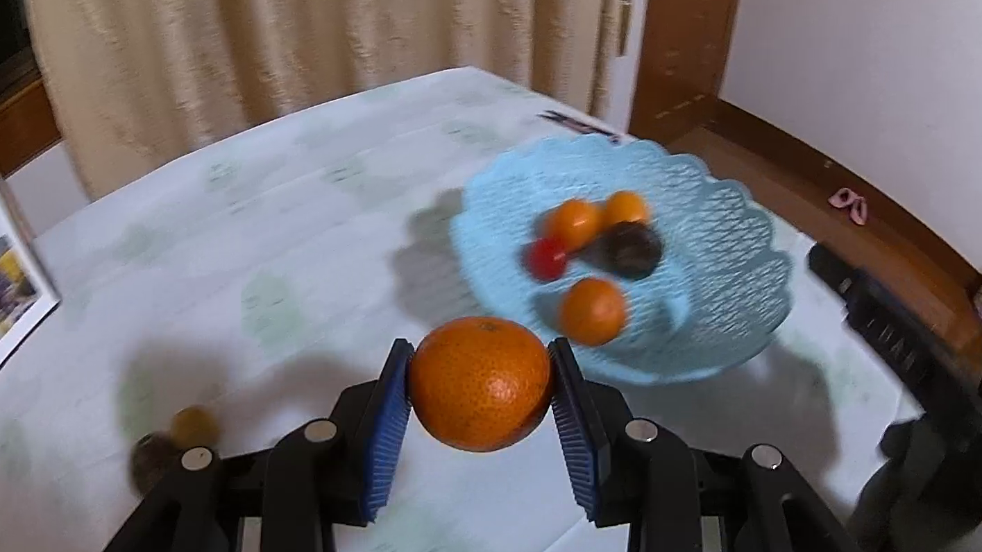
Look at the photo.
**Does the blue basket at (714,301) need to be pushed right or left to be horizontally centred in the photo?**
Left.

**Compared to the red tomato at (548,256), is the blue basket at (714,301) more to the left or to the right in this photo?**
Right.

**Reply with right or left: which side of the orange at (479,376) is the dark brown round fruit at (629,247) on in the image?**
Right.

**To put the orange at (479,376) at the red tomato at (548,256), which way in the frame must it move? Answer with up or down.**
Up.

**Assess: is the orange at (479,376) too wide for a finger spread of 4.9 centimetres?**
Nope.

